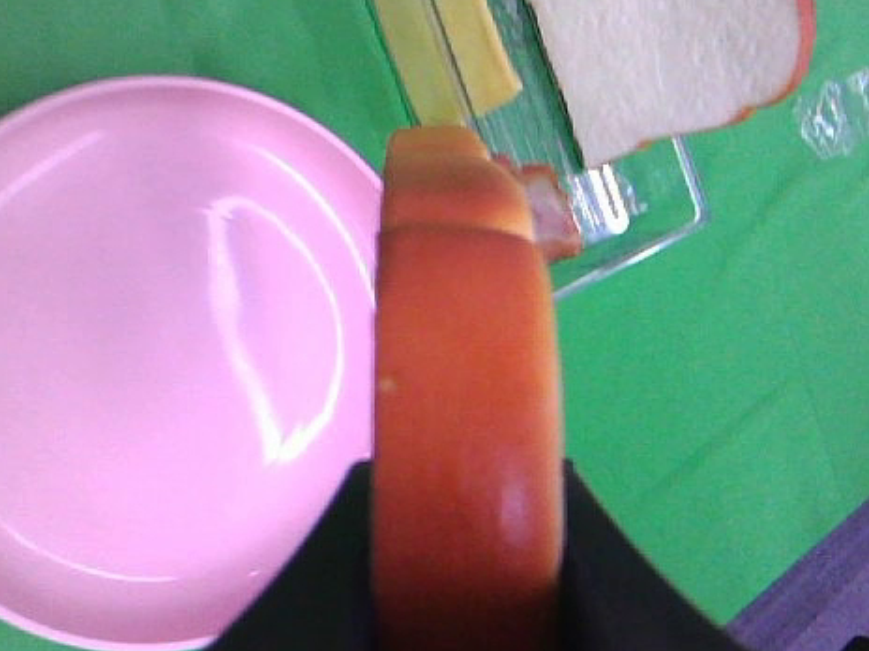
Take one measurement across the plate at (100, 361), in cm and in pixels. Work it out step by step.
Physical size ≈ 19.4 cm
Opposite edges: (103, 649), (126, 79)
Apparent size = √((126 − 103)² + (649 − 79)²) = 570 px
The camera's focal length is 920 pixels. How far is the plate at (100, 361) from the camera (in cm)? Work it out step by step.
Distance = focal length × physical size ÷ apparent size = 920 × 19.4 ÷ 570 = 31.3 cm
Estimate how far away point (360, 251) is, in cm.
39.8
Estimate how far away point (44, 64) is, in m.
0.347
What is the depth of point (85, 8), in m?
0.359
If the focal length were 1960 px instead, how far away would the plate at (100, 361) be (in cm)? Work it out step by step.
Distance = focal length × physical size ÷ apparent size = 1960 × 19.4 ÷ 570 = 66.7 cm
